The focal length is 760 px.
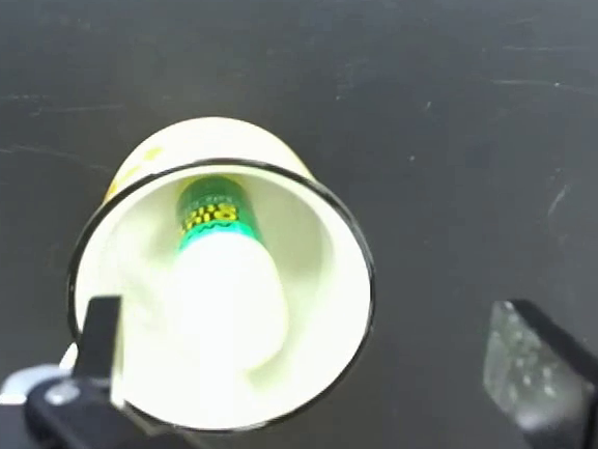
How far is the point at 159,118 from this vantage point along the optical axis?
0.30 metres

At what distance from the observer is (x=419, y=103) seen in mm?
311

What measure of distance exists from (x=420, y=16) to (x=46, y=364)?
212 millimetres

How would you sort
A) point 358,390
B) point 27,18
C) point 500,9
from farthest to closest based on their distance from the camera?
point 358,390
point 500,9
point 27,18

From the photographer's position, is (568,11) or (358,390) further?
(358,390)

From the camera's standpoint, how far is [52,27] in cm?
27.9

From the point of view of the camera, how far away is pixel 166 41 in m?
0.29

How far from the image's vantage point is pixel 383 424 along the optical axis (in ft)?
1.19

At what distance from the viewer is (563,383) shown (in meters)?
0.14

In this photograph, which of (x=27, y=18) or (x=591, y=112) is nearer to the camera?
(x=27, y=18)

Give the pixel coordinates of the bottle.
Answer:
(219,211)

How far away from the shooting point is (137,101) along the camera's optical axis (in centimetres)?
29.4

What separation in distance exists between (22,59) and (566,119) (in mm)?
214

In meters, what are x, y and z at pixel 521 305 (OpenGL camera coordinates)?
(0.044, -0.017, -0.163)

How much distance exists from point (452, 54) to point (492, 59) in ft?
0.05

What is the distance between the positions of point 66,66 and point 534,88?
18.1cm

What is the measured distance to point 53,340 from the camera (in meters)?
0.32

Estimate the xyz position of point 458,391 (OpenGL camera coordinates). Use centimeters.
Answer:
(7.1, -7.6, -36.2)
